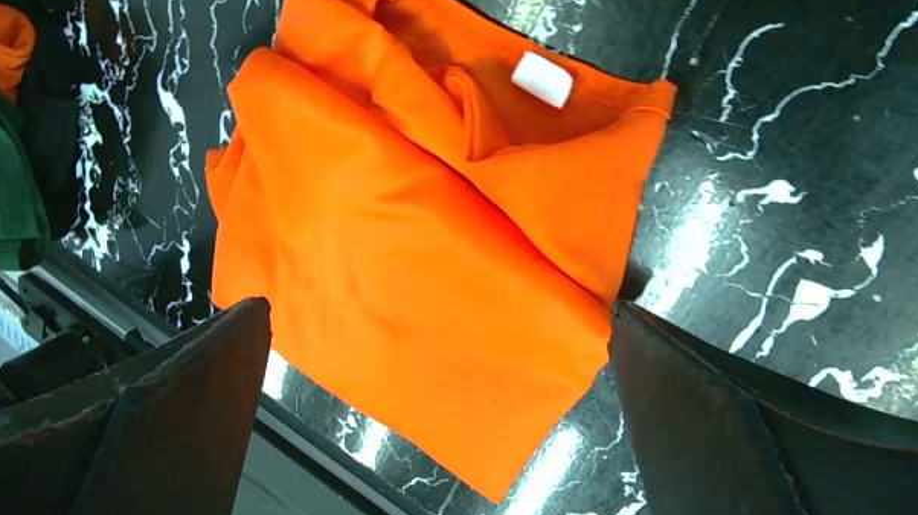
What's the sideways correction so the jaws line up with the folded bright orange t-shirt located at (421, 214), in centimeters? Tell me briefly.
=> It comes to 0.7 cm to the left.
How far to go forward till I'm level with the folded bright orange t-shirt located at (421, 214), in centimeters? Tell me briefly.
=> Something like 10.1 cm.
